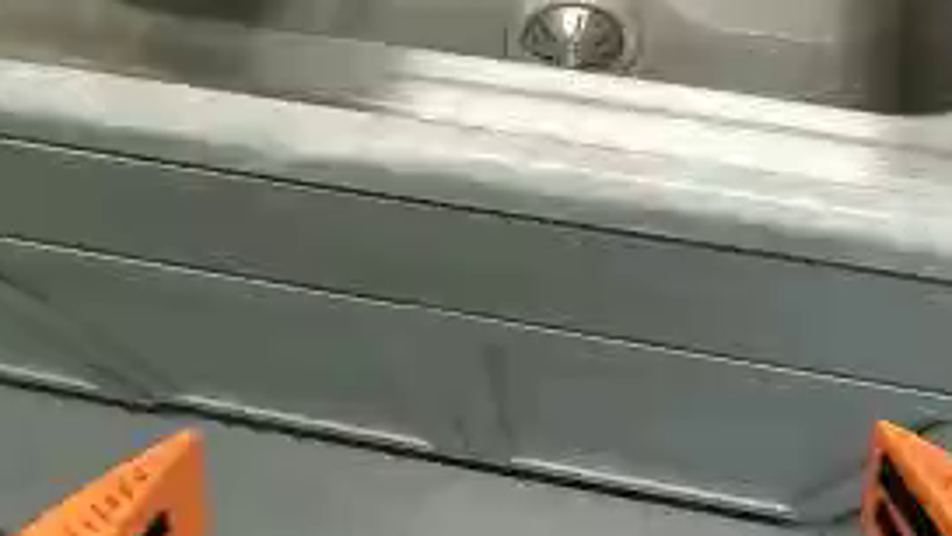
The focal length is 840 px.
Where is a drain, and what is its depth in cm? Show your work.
Position in the image: (572, 29)
Edge pixels: (519, 29), (631, 29)
Size in pixels = 631 - 519 = 112 px
Physical size ≈ 9.5 cm
Depth = focal length * physical size / size in pixels = 840 * 9.5 / 112 = 71.2 cm
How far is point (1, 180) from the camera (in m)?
0.507
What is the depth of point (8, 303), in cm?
81.0
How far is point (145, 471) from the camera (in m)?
0.158
